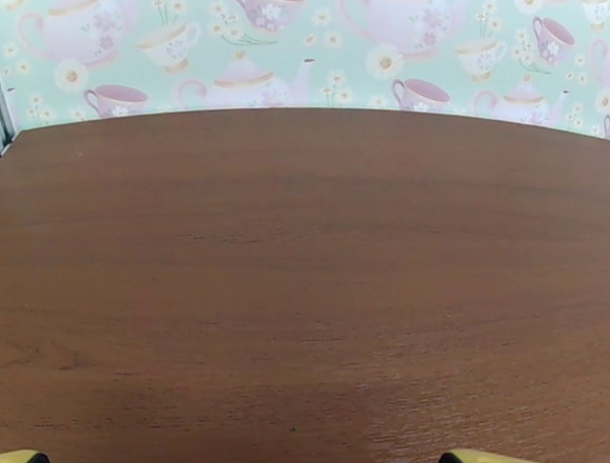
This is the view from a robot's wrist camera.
**Question:** Which is nearer to us in this shot, the point at <506, 66> or the point at <150, 293>?
**Answer:** the point at <150, 293>

**Question:** Looking at this photo, what's the depth of the point at <490, 69>? No need to be exact. Don't use digits.
**Answer:** forty-three centimetres

**Question:** what depth is the point at <510, 449> at
No need to be exact. Don't use digits.
**Answer:** seventeen centimetres

**Question:** What's the distance from my viewpoint to the point at <272, 128>? No need to be exact. Don't use digits.
**Answer:** thirty-eight centimetres

**Question:** How far away does the point at <8, 128> sit from the point where this was shot? No need to be exact. Don't use digits.
**Answer:** thirty-nine centimetres

**Question:** Camera distance of the point at <474, 419>? No need to be exact. Don't use digits.
**Answer:** nineteen centimetres

